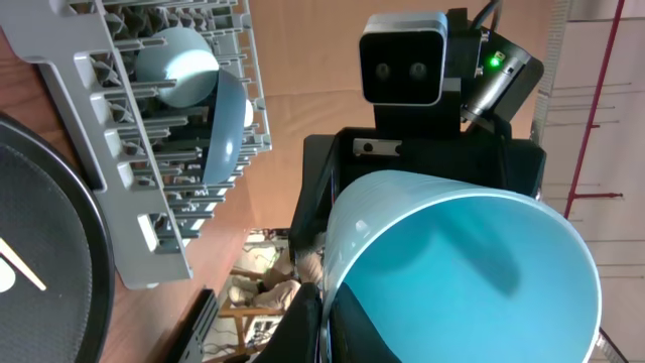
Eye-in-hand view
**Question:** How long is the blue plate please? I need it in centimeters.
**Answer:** It comes to about 17.0 centimeters.

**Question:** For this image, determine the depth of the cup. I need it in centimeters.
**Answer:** Somewhere near 12.8 centimeters.

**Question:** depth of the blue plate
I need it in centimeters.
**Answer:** 48.2 centimeters, roughly.

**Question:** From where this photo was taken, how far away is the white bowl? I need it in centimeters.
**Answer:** Around 44.6 centimeters.

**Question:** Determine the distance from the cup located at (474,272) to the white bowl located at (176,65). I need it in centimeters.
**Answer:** Somewhere around 45.6 centimeters.

